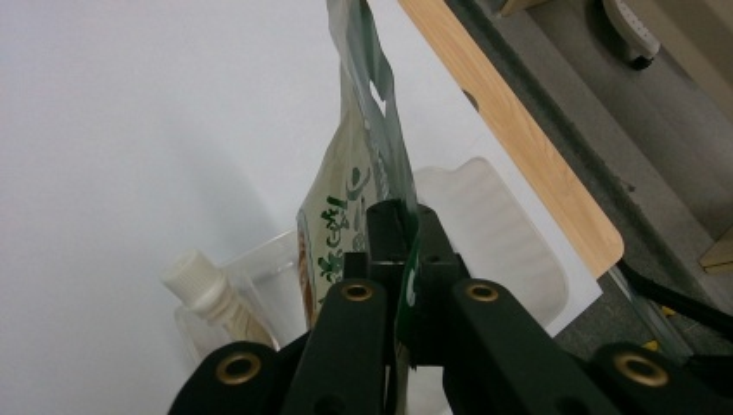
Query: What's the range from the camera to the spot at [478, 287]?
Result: Approx. 7.3 centimetres.
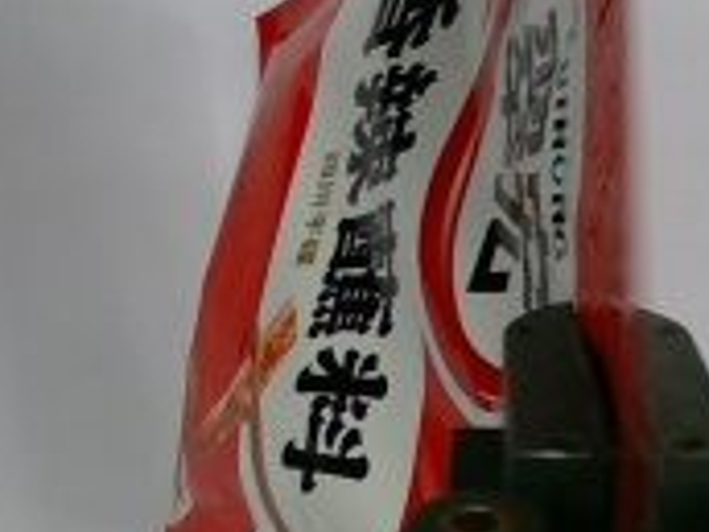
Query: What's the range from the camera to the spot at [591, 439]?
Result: Approx. 7.8 centimetres.
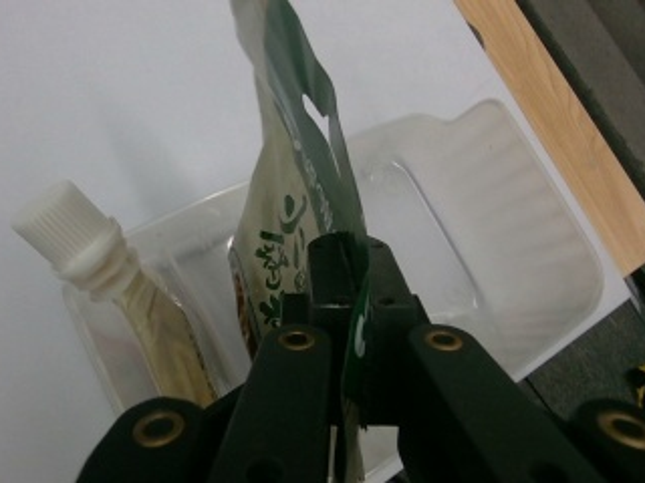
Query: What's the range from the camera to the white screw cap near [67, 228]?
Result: Approx. 9.8 centimetres.
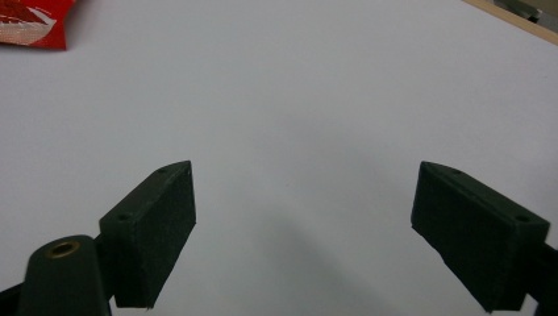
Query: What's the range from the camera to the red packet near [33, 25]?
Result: Approx. 19.2 centimetres.
